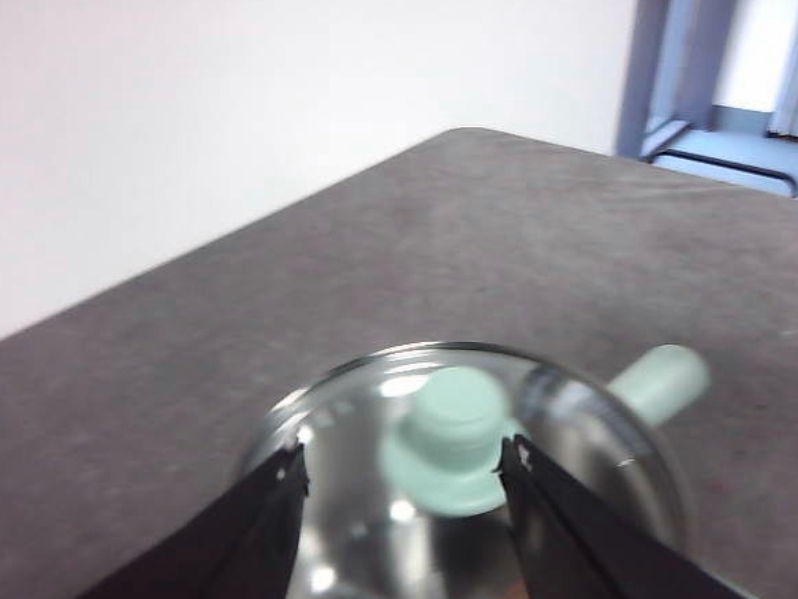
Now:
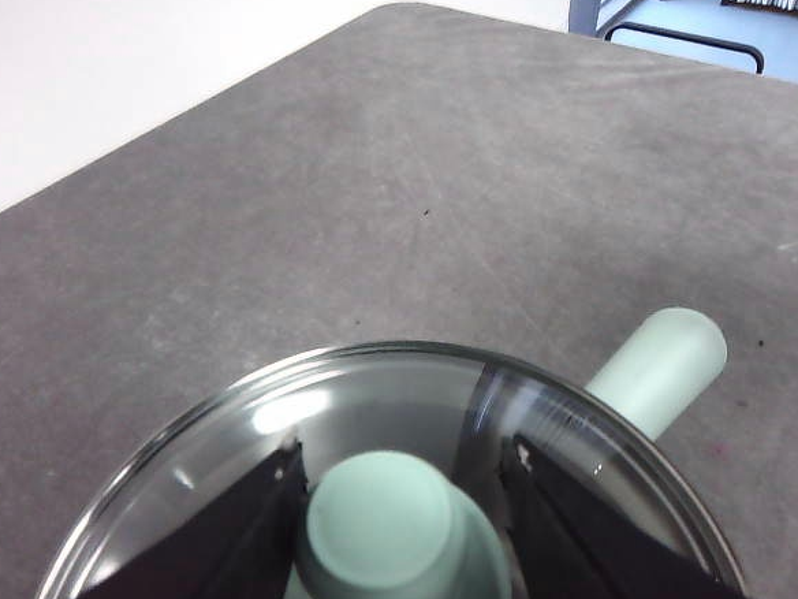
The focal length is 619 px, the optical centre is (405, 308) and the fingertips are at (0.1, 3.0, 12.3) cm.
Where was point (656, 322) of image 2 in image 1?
[652, 353]
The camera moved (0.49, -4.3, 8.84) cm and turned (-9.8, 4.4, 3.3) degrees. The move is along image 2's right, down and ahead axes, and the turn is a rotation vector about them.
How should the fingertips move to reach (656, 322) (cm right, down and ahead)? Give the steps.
In image 1: (652, 353)
Lens distortion: small
Corrected for the turn = (652, 353) rotated by (9.8, -4.4, -3.3) degrees = (598, 234)
Shift in y = 234 − 322 = -88 px
Pixels from centre = 234 − 308 = -74 px
Depth = (focal length × move down − pixels from centre × move ahead) / shift = (619 × (-4.3) − (-74) × 8.84) / (-88) = (-2661.7 − (-654.16)) / (-88) = -2007.54 / (-88) = 22.8 cm
Right of the camera = (x − centre x) × depth / focal length = (656 − 405) × 22.8 / 619 = 9.2 cm
Down from the camera = (y − centre y) × depth / focal length = (322 − 308) × 22.8 / 619 = 0.5 cm
Offset = (right, down, depth) − fingertips = (9.2, 0.5, 22.8) − (0.1, 3.0, 12.3) = (9.1, -2.5, 10.5) cm
Between the fingers? no
